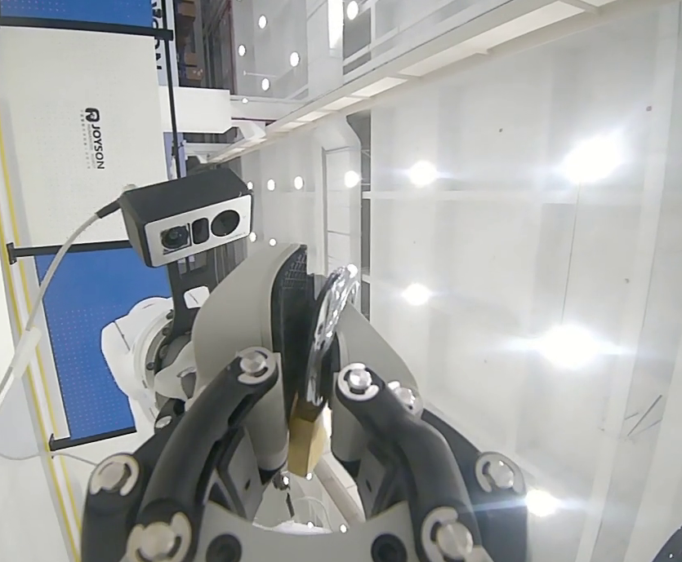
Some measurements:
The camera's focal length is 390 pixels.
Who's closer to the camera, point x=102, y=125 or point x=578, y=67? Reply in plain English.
Of point x=102, y=125 and point x=578, y=67, the one in front from the camera's view is point x=102, y=125.

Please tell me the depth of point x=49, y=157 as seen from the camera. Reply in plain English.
Point x=49, y=157 is at a depth of 230 cm.

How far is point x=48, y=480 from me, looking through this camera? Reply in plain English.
Point x=48, y=480 sits 268 cm from the camera.

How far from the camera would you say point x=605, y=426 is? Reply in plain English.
The scene depth at point x=605, y=426 is 699 cm.

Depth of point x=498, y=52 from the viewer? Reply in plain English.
In this image, the depth of point x=498, y=52 is roughly 656 cm.

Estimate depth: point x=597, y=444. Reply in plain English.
The distance from the camera to point x=597, y=444 is 708 cm.

